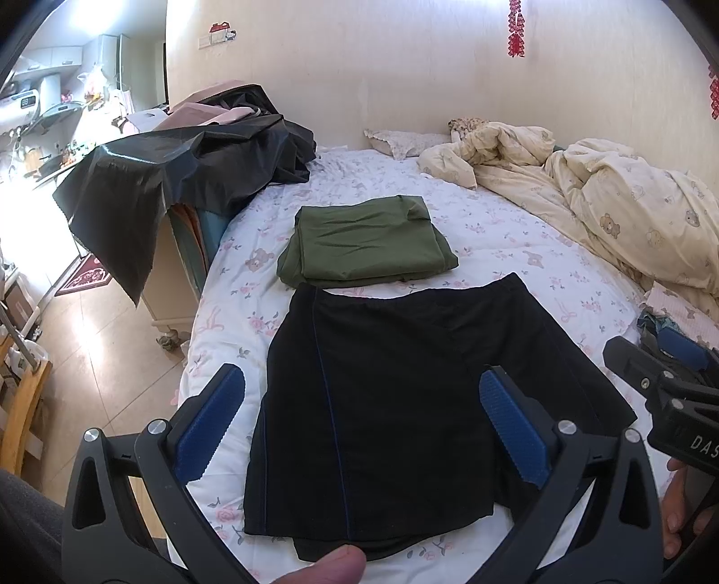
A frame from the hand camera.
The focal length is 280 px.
far object the floral bed sheet at pixel <517, 238> vs the black plastic sheet at pixel <170, 179> ... floral bed sheet
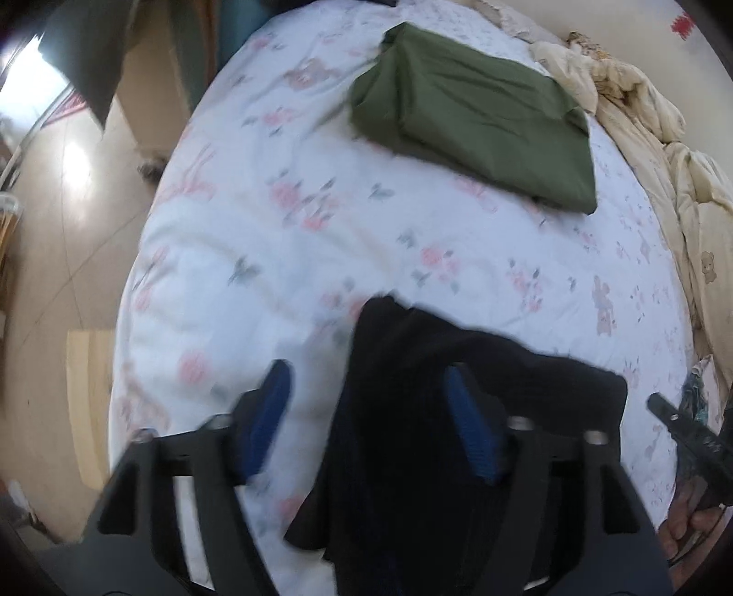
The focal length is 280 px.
far object the floral bed sheet at pixel <320, 206> vs the spot at pixel <568, 131> ... spot at pixel <568, 131>
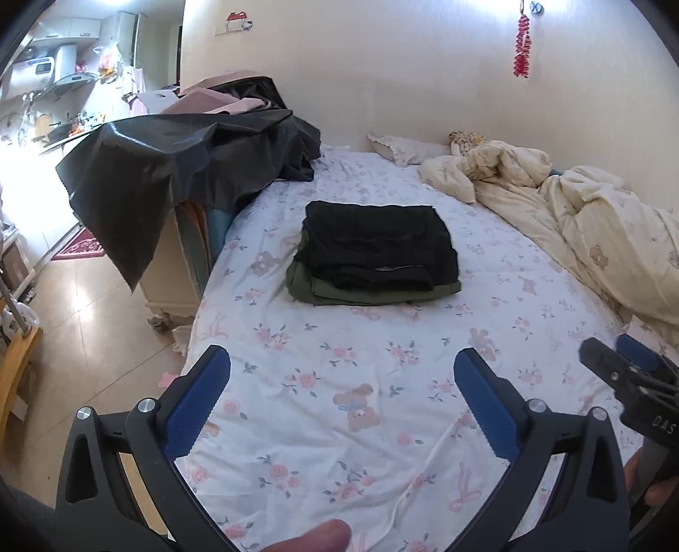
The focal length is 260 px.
far object the bed at pixel <340, 427> vs the black pants at pixel <378, 247> ... black pants
